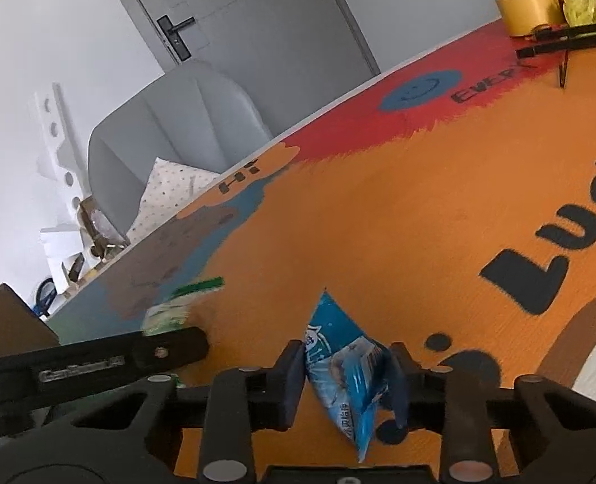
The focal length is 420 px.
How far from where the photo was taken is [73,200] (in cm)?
167.3

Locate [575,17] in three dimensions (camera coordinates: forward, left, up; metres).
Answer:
(0.306, -0.268, 0.229)

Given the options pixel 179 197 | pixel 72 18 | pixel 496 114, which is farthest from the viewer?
pixel 72 18

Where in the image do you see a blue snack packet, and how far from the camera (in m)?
[337, 345], 0.136 m

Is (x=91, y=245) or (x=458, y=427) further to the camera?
(x=91, y=245)

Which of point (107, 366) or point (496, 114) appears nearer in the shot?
point (107, 366)

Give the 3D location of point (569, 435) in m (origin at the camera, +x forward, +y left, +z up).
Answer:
(0.055, -0.046, -0.034)

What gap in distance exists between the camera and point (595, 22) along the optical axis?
0.30 m

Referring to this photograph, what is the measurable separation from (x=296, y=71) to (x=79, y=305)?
163.0cm

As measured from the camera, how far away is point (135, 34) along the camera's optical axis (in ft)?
5.13

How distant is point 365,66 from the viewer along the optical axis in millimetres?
1883

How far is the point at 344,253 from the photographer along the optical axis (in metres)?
0.25

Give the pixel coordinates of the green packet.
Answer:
(168, 309)

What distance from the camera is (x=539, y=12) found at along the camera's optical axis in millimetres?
355

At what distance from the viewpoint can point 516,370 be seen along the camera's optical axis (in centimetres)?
13.3

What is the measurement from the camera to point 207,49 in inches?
66.03

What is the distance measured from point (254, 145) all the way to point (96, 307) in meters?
0.65

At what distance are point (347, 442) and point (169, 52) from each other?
184.0 centimetres

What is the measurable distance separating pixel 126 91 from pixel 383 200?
1.72m
